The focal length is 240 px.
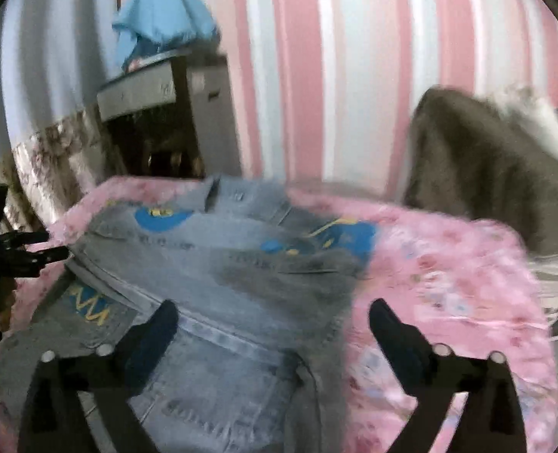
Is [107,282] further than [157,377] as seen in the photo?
Yes

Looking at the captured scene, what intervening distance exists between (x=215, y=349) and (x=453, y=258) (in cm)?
31.6

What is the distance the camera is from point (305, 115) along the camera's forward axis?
753mm

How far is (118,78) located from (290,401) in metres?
0.821

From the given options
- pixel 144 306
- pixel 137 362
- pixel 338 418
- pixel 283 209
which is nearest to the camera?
pixel 137 362

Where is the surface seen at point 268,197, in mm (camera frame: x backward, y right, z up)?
(-345, -15, 43)

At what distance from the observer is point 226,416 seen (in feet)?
0.446

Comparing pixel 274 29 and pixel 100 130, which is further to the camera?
pixel 100 130

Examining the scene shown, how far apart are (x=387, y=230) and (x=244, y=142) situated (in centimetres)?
71.9

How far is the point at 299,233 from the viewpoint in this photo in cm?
30.5

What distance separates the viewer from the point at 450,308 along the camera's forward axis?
20.3cm

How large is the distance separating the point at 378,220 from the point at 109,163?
953mm

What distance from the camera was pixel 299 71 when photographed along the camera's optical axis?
2.150 ft

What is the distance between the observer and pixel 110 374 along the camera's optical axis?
4.9 cm

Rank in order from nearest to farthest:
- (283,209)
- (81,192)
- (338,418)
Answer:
1. (338,418)
2. (283,209)
3. (81,192)

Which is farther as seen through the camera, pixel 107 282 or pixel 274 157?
pixel 274 157

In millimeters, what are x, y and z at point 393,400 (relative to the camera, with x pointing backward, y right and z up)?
(-141, 98, -146)

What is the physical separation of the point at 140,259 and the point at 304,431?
0.273 meters

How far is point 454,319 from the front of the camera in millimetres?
192

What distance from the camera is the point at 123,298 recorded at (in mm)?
225

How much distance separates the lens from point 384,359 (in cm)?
17.6

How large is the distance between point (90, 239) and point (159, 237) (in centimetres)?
13.5

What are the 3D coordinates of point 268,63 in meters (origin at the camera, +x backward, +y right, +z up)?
(-0.661, -0.032, 0.554)
